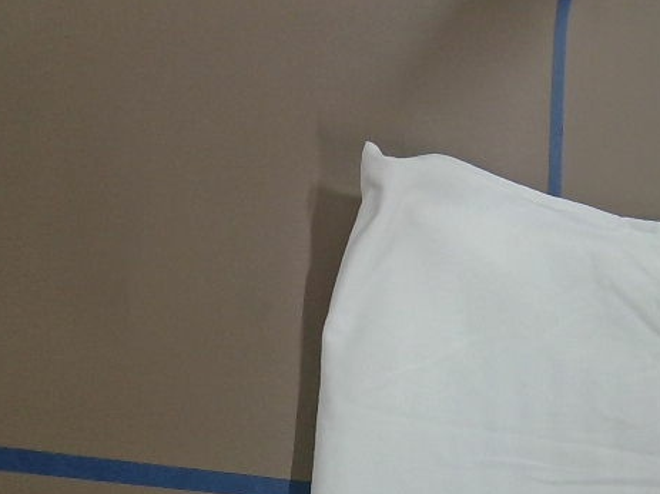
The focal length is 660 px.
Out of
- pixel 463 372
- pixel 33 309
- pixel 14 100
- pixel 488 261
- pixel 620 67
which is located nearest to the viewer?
pixel 33 309

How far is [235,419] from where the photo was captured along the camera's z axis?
316 mm

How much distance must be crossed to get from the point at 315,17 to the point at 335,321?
0.586 feet

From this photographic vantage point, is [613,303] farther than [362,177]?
Yes

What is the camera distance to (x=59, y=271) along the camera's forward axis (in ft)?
1.008

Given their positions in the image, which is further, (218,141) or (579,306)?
(579,306)

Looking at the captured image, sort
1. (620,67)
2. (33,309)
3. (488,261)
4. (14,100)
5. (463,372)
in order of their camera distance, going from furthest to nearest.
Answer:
(620,67)
(488,261)
(463,372)
(14,100)
(33,309)

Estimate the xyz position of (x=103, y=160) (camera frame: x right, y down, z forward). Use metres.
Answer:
(-0.111, -0.043, 0.328)

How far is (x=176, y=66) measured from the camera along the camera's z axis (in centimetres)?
35.5

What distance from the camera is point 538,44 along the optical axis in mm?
446

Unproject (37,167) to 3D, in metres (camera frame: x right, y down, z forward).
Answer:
(-0.139, -0.038, 0.317)

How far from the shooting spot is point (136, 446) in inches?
11.71

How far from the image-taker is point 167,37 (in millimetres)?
358

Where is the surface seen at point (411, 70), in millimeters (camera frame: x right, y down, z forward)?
(49, -106, 406)

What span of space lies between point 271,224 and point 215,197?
0.104 ft

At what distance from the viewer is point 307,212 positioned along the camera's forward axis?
358 mm

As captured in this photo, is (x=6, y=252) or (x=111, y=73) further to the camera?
(x=111, y=73)

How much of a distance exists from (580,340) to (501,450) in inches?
3.43

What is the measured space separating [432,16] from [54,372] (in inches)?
11.90

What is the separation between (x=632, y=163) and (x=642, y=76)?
0.069m

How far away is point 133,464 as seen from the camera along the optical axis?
0.295 meters

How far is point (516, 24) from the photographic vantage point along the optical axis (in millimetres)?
444

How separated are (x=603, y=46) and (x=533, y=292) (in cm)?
19.3
